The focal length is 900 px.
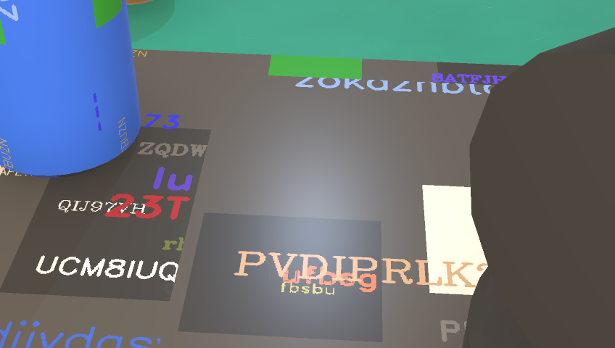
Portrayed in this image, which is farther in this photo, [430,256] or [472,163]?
[430,256]

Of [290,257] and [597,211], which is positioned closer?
[597,211]

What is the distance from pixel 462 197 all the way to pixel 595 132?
192mm

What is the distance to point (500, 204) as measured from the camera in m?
0.263

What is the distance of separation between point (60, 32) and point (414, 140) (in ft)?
0.582

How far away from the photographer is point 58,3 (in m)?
0.360

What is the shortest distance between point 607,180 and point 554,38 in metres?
0.324

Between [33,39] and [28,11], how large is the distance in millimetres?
13

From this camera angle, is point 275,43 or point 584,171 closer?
point 584,171

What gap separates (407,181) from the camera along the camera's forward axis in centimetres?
41.9

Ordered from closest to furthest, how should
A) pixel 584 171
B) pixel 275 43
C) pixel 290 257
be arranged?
pixel 584 171
pixel 290 257
pixel 275 43

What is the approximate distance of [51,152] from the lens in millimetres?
401

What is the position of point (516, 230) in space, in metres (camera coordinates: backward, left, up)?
(-0.260, -0.061, -0.016)

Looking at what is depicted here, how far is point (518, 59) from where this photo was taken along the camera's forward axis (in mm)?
508

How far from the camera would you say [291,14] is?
0.546 m

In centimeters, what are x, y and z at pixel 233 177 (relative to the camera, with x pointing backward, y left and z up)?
(-41.9, 3.4, -0.2)

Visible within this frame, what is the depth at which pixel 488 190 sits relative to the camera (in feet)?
0.871

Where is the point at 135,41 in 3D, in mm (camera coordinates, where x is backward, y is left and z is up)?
(-517, 99, 76)

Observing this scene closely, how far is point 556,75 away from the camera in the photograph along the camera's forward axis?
22.5cm

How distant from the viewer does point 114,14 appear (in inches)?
15.21

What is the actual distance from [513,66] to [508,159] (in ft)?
0.857

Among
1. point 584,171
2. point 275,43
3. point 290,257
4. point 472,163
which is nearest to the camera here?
point 584,171
